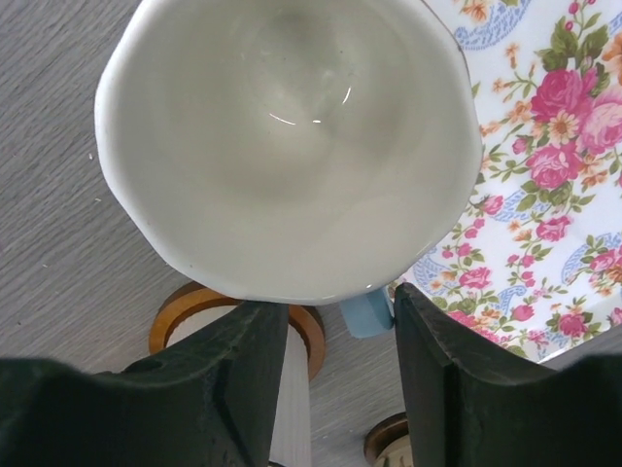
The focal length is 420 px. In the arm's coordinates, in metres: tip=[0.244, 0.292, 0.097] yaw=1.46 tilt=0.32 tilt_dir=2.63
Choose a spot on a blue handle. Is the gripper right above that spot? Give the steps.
Blue handle: pixel (365, 308)
Spot straight below the gripper: (339, 289)
Gap right in the picture ≈ 0.006 m
Gap up in the picture ≈ 0.006 m (measured parallel to the ground, though from here the point appears below the landing spot)
Picture right, in the arm's axes = (cos(yaw), sin(yaw)) = (cos(1.46), sin(1.46)) = (0.111, 0.994)
Picture up, in the arm's axes = (-sin(yaw), cos(yaw)) = (-0.994, 0.111)
Move = gap right × picture right + gap up × picture up = 0.006 × (0.111, 0.994) + 0.006 × (-0.994, 0.111) = (-0.005, 0.007) m
New position = tip + move = (0.244, 0.292) + (-0.005, 0.007) = (0.239, 0.299) m
Distance to move = √((-0.005)² + 0.007²) = 0.009 m
Lined up (within 0.02 m)? 0.009 < 0.02, so yes
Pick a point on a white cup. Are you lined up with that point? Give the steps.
White cup: pixel (305, 226)
Spot straight below the gripper: (339, 289)
Gap right in the picture ≈ -0.010 m
Gap up in the picture ≈ 0.038 m
Picture right, in the arm's axes = (cos(yaw), sin(yaw)) = (cos(1.46), sin(1.46)) = (0.111, 0.994)
Picture up, in the arm's axes = (-sin(yaw), cos(yaw)) = (-0.994, 0.111)
Move = gap right × picture right + gap up × picture up = -0.010 × (0.111, 0.994) + 0.038 × (-0.994, 0.111) = (-0.039, -0.006) m
New position = tip + move = (0.244, 0.292) + (-0.039, -0.006) = (0.205, 0.286) m
Distance to move = √((-0.039)² + (-0.006)²) = 0.039 m
Lined up (within 0.02 m)? 0.039 ≥ 0.02, so no
